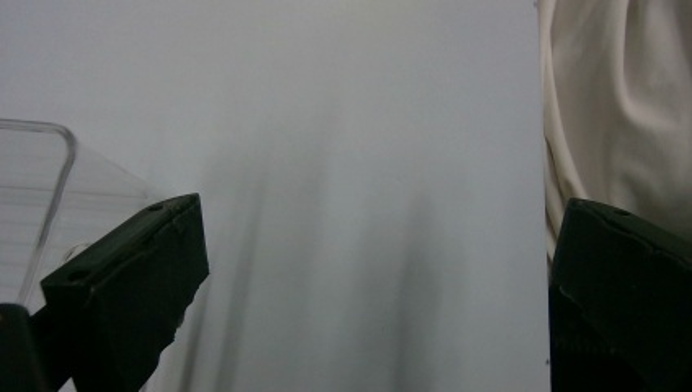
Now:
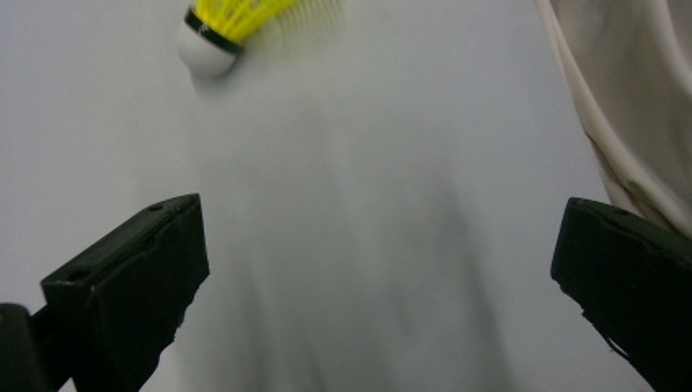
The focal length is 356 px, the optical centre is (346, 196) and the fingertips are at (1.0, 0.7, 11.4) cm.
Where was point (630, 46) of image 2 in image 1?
[594, 77]
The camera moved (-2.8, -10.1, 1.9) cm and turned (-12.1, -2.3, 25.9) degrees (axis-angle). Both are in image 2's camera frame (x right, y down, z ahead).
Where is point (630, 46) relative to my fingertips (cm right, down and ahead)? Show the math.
Same point in image 1: (594, 77)
Lens distortion: small
Corrected for the turn = (594, 77) rotated by (12.1, 2.3, -25.9) degrees = (543, -139)
Parallax in y = -139 − 46 = -185 px
Pixels from centre = -139 − 196 = -335 px
Depth = (focal length × move down − pixels from centre × move ahead) / parallax = (356 × (-10.1) − (-335) × 1.9) / (-185) = (-3595.6 − (-636.5)) / (-185) = -2959.1 / (-185) = 16.0 cm
Right of the camera ≈ 13.0 cm
Down from the camera ≈ -6.8 cm
From the fingertips = (right, down, depth) − fingertips = (13.0, -6.8, 16.0) − (1.0, 0.7, 11.4) = (12.0, -7.5, 4.6) cm
Would the fingertips close on that exact spot? no
